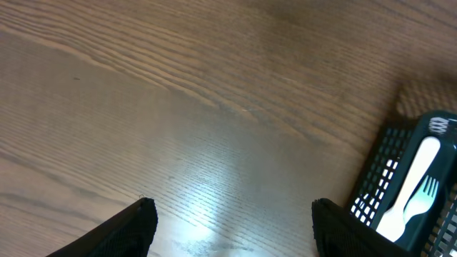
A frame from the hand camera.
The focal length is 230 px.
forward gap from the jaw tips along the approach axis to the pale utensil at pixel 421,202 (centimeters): 16.4
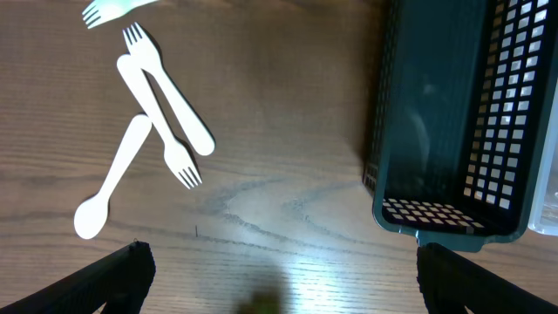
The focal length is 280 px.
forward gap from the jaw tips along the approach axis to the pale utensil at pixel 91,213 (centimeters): 19.0
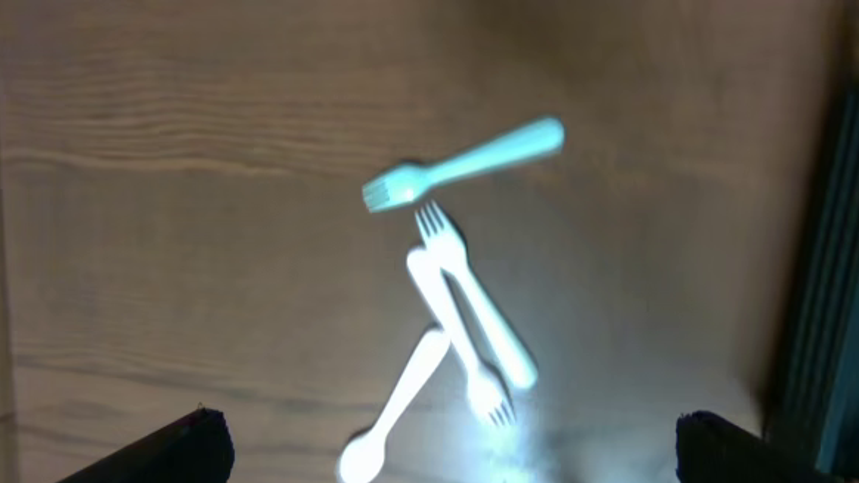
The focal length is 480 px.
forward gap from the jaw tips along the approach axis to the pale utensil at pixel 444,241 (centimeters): 27.4
